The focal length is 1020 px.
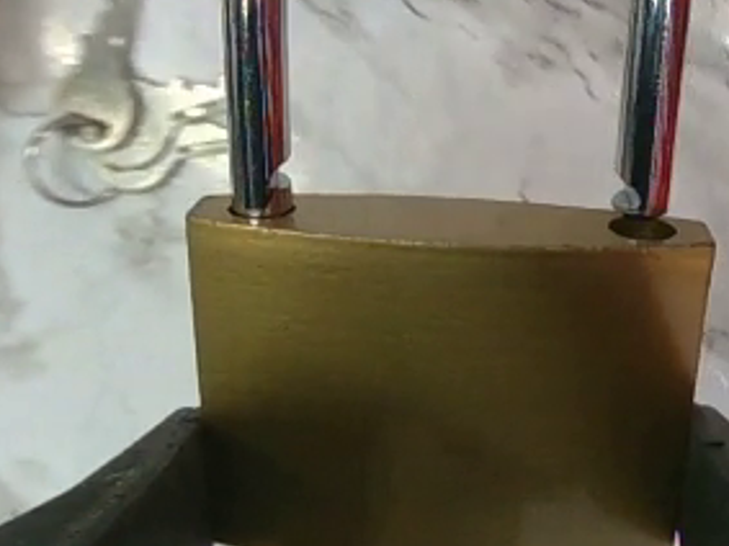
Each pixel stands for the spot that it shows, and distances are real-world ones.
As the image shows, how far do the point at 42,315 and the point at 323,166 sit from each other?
0.07 meters

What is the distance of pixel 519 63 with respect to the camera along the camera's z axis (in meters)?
0.20

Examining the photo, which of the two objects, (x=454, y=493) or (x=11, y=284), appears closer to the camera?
(x=454, y=493)

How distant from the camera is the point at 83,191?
0.745ft

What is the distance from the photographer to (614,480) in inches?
5.15

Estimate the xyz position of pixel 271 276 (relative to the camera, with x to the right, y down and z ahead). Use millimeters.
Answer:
(-11, 1, 126)

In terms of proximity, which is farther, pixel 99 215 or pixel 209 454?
pixel 99 215

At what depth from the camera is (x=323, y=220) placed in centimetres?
12.8

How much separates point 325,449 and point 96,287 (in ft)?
0.38

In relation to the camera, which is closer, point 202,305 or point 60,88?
point 202,305

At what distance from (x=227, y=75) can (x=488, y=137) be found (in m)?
0.09

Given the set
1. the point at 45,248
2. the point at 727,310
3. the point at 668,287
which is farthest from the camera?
the point at 45,248

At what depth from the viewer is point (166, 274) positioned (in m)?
0.23

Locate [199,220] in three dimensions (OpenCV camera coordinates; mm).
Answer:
(-20, -6, 127)

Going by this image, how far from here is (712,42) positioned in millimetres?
196

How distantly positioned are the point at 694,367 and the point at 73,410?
0.526 ft

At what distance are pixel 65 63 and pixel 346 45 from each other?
0.06m

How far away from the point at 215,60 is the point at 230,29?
0.10 meters

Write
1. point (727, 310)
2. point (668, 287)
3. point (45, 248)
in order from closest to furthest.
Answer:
point (668, 287), point (727, 310), point (45, 248)

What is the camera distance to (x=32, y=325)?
23.9cm

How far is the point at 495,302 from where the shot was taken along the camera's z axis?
12.2 cm

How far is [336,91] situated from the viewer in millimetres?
212

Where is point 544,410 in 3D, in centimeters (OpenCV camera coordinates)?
(2.3, 1.8, 12.7)
